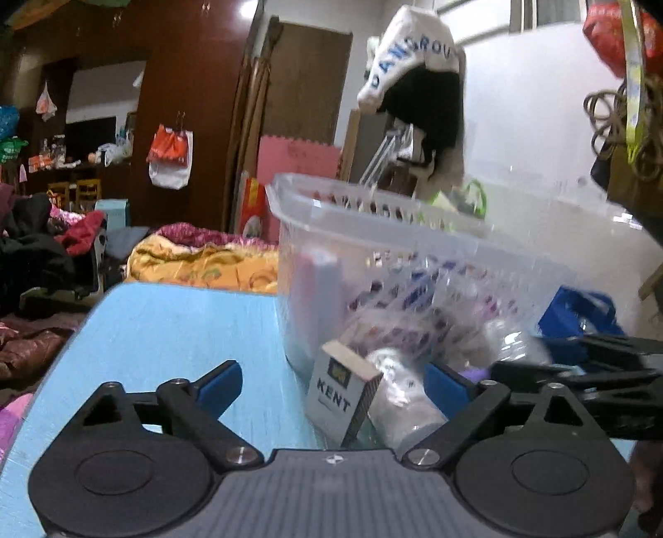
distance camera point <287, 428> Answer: It's about 0.177 m away.
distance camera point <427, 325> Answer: It's about 0.212 m away.
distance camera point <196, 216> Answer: It's about 2.128 m away.
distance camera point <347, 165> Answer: It's about 2.639 m away.
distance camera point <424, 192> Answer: It's about 1.450 m away.
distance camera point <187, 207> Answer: It's about 2.083 m away.
